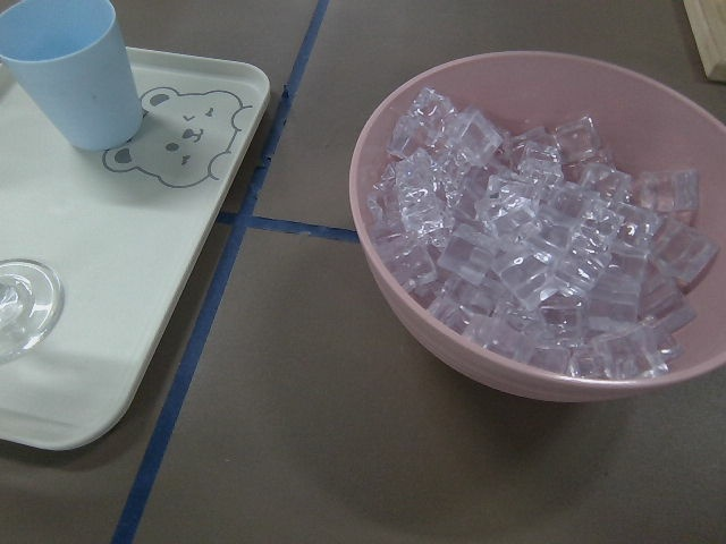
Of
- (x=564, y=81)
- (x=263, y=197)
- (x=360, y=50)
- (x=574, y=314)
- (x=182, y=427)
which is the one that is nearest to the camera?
(x=574, y=314)

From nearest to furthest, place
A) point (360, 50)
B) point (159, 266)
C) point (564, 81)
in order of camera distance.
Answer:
1. point (564, 81)
2. point (159, 266)
3. point (360, 50)

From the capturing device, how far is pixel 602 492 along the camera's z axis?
26.5 centimetres

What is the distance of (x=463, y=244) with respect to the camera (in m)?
0.265

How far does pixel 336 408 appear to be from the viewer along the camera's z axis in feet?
0.943

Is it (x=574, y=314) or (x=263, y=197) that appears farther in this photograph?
(x=263, y=197)

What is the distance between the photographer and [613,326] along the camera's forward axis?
0.850 ft

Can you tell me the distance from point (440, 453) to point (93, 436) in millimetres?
179

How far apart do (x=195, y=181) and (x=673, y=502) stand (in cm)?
34.4

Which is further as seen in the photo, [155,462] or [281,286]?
[281,286]

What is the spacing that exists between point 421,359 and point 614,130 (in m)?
0.176

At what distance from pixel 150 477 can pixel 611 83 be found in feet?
1.083

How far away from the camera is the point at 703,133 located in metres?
0.281

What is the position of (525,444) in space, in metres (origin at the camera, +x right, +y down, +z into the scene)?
(0.085, 0.089, 0.278)

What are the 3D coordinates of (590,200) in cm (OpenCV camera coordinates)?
(12.1, -4.0, 28.1)

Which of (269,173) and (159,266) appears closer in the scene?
(159,266)

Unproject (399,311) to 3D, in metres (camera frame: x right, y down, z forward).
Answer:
(0.016, 0.016, 0.234)

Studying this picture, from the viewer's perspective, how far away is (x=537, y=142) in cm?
31.7

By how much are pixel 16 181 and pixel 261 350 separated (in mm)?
223

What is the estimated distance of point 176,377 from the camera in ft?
0.969

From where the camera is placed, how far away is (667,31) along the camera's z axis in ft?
1.561

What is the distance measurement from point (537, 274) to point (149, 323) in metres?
0.220

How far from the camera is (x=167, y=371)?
0.977 feet
